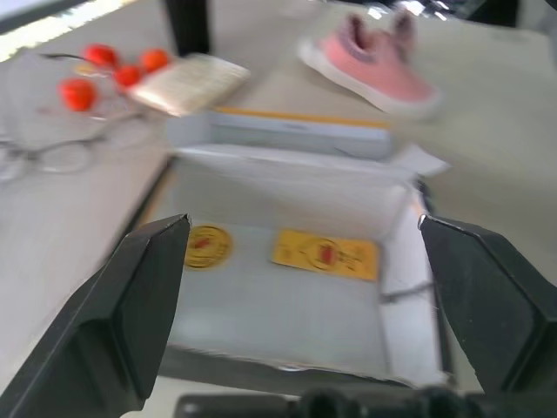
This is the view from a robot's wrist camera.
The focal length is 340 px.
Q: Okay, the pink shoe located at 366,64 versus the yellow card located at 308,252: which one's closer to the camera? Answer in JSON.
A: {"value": "yellow card"}
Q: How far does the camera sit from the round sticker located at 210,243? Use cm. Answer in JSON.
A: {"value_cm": 25.1}
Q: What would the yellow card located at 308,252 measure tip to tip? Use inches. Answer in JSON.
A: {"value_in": 3.0}
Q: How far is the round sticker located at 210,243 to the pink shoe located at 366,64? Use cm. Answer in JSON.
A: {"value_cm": 27.7}
